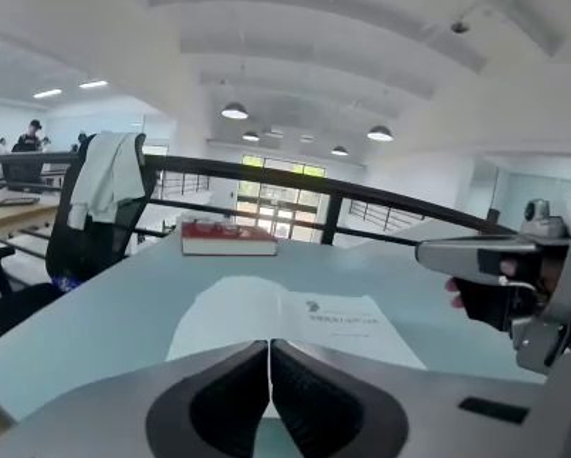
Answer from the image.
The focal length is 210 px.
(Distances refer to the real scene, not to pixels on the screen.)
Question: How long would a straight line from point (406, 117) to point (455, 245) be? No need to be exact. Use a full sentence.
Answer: Point (406, 117) and point (455, 245) are 21 feet apart.

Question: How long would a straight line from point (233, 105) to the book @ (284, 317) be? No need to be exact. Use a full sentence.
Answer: Point (233, 105) and the book @ (284, 317) are 14 feet apart.

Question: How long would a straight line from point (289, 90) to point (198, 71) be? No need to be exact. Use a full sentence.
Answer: Point (289, 90) and point (198, 71) are 7 feet apart.

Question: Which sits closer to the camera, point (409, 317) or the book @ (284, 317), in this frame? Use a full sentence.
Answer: Weighing point (409, 317) against the book @ (284, 317) for camera distance, the nearer is the book @ (284, 317).

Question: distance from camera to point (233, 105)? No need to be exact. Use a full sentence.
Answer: The z-distance from the camera to point (233, 105) is 12 feet.

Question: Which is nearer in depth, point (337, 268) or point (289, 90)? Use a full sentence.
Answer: Looking at point (337, 268) and point (289, 90), the camera sits closer to point (337, 268).

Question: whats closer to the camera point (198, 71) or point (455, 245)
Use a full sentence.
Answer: Looking at point (198, 71) and point (455, 245), what sits nearer the lens is point (455, 245).

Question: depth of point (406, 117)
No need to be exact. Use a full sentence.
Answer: Along the camera's viewing axis, point (406, 117) is 16 feet out.

